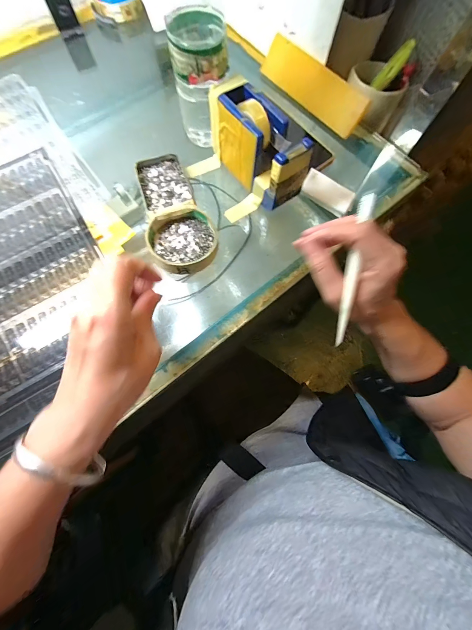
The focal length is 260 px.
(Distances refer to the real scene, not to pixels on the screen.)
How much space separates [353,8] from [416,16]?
87 millimetres

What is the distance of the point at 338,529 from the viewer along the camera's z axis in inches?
7.51

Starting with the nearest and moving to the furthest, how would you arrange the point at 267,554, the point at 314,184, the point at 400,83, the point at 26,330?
the point at 267,554 < the point at 26,330 < the point at 314,184 < the point at 400,83

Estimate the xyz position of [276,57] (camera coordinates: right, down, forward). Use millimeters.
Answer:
(65, -407, 407)

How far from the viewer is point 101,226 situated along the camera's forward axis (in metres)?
0.320

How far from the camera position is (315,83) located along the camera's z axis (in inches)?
15.36

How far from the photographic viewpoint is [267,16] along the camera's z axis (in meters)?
0.398

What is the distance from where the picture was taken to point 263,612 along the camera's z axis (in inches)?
6.53

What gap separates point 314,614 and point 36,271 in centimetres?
38.8

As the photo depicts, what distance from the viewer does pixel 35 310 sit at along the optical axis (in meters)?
0.284

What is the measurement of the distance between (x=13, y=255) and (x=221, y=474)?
0.383m

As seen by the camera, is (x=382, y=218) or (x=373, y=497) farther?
(x=382, y=218)

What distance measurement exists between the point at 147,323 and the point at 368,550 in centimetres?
22.6

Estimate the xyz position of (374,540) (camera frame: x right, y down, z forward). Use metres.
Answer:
(0.096, 0.157, 0.179)

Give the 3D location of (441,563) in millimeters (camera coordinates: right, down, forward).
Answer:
(126, 152, 158)

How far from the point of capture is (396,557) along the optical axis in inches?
6.64

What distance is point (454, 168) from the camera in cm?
47.9

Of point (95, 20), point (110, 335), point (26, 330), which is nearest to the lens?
point (110, 335)

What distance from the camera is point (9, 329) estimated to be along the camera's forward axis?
0.277 m

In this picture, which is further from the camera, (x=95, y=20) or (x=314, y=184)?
(x=95, y=20)

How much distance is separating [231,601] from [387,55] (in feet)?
2.252

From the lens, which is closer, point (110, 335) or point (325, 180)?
point (110, 335)

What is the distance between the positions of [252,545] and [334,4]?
0.586 meters
